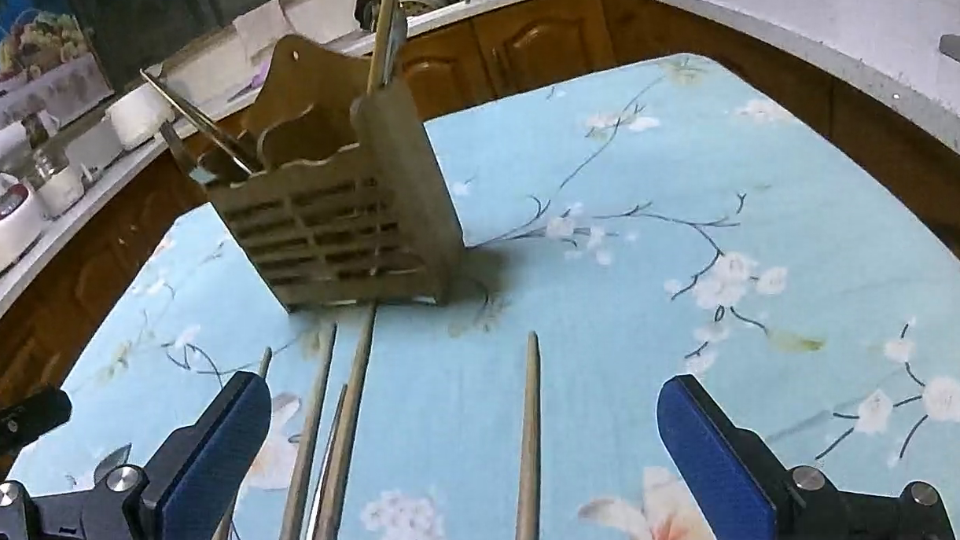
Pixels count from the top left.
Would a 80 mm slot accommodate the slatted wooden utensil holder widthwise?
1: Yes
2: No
2
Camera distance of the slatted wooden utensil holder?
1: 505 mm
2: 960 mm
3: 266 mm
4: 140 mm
3
